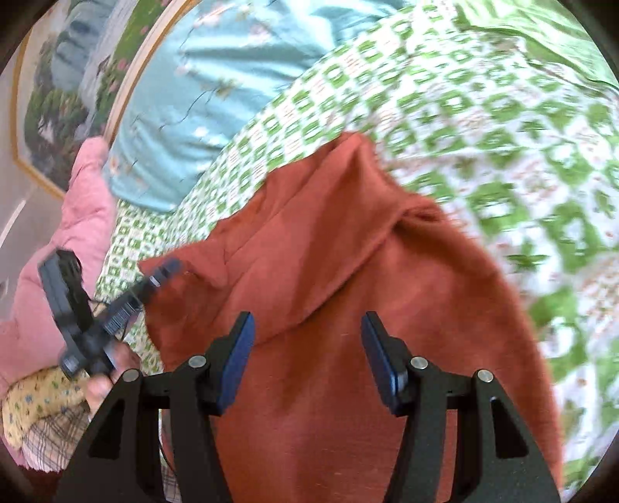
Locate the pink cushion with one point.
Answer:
[88,217]

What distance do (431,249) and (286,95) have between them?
41.0 centimetres

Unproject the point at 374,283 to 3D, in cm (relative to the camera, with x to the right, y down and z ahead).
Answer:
(4.4, 1.7, 15.4)

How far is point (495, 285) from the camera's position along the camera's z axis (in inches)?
3.75

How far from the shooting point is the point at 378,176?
0.641 ft

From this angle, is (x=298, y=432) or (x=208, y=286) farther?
(x=208, y=286)

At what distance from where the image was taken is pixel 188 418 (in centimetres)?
5.0

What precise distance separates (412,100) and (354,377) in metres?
0.295

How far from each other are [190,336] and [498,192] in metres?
0.356

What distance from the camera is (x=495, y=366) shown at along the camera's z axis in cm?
7.7

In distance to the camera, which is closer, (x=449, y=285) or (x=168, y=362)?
(x=449, y=285)

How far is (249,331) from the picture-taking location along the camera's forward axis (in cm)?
10.7

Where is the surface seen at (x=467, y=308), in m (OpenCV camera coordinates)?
(0.084, 0.027, 0.103)

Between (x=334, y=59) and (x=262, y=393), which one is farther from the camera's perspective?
(x=334, y=59)

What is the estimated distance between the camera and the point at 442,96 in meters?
0.190

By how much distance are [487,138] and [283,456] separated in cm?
30.0

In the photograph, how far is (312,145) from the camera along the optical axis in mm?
346

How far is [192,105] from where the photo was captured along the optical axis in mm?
408
